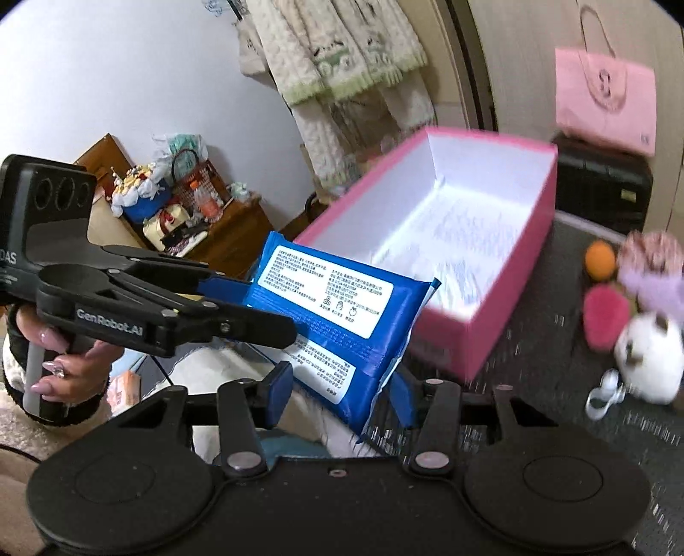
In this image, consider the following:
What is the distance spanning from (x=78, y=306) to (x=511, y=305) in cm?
35.1

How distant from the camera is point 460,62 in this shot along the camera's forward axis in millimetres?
906

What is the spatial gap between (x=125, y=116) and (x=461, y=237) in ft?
4.468

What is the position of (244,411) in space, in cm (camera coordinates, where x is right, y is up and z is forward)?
(-2.5, -3.1, 8.0)

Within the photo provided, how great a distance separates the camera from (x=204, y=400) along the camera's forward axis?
0.295 feet

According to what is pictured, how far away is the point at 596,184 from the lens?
2.003 ft

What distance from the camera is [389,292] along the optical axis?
0.138m

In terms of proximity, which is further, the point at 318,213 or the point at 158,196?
the point at 318,213

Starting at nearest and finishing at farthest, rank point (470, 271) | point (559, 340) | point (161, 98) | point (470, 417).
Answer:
point (470, 417) → point (559, 340) → point (470, 271) → point (161, 98)

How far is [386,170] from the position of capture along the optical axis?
0.388 m

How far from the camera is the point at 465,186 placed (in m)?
0.448

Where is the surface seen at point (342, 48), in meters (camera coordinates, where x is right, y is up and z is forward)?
(0.016, 0.765, 0.760)

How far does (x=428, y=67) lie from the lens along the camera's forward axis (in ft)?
3.205

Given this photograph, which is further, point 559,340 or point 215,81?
point 215,81

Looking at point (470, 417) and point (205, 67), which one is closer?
point (470, 417)

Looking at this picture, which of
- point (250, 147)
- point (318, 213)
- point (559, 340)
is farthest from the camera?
point (318, 213)

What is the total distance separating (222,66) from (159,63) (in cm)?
30.2

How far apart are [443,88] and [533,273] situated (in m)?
1.074

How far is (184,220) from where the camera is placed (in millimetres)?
1124

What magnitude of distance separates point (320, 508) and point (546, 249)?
41.3cm

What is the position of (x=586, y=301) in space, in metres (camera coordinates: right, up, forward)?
(0.255, -0.005, 0.252)

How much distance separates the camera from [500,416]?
0.227ft

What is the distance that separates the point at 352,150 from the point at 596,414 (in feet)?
5.133
